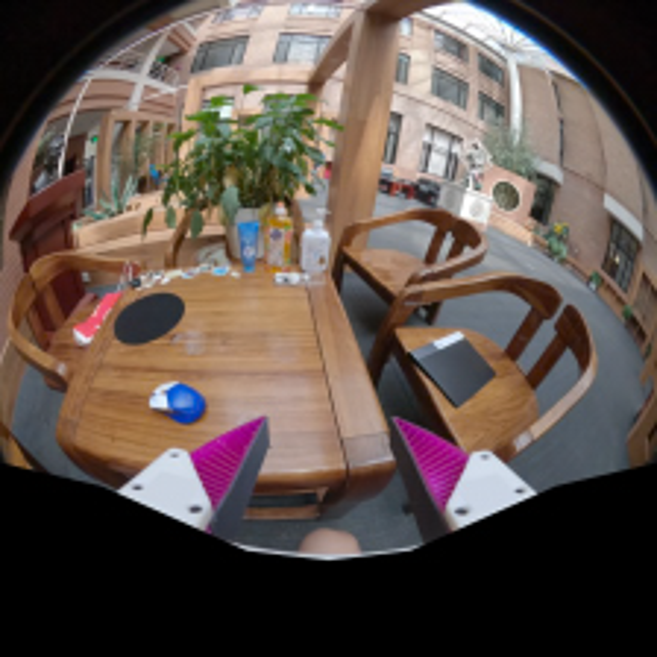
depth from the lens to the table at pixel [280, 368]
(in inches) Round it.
19 inches or so.

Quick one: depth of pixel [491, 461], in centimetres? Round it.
9 centimetres or so.

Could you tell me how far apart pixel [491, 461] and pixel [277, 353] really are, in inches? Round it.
My estimate is 18 inches.

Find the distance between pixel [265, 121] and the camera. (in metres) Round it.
0.74 metres.

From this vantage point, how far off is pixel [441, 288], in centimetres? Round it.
Depth: 85 centimetres.

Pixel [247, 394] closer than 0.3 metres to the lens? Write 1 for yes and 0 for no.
0

